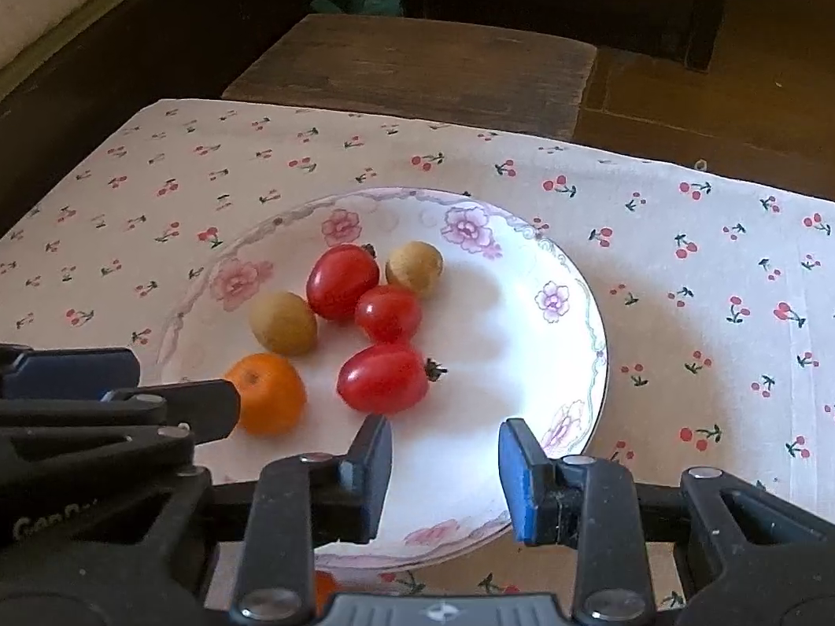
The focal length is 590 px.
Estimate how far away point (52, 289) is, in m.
0.297
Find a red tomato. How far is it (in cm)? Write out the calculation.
Location: (346, 271)
Edge pixels: (316, 313), (364, 249)
Size in pixels = √((364 - 316)² + (313 - 249)²) = 80 px
True size ≈ 3.6 cm
Distance from the camera = focal length × true size / size in pixels = 590 × 3.6 / 80 = 26.6 cm
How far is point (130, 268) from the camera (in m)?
0.308
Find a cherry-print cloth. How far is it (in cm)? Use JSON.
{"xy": [774, 343], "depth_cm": 25.4}
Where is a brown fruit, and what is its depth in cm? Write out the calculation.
Location: (280, 318)
Edge pixels: (249, 323), (316, 323)
Size in pixels = 316 - 249 = 67 px
True size ≈ 3.0 cm
Distance from the camera = focal length × true size / size in pixels = 590 × 3.0 / 67 = 26.4 cm
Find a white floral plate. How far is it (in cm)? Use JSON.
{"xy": [512, 321], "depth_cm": 26.3}
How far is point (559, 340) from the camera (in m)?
0.244
